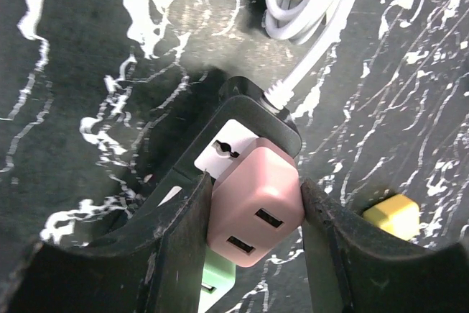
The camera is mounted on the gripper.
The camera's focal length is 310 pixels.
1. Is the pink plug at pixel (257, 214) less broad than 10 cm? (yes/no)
Yes
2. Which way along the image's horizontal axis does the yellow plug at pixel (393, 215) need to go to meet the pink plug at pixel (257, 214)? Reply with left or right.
left
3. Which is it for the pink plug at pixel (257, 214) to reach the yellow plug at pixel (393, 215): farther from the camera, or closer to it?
farther
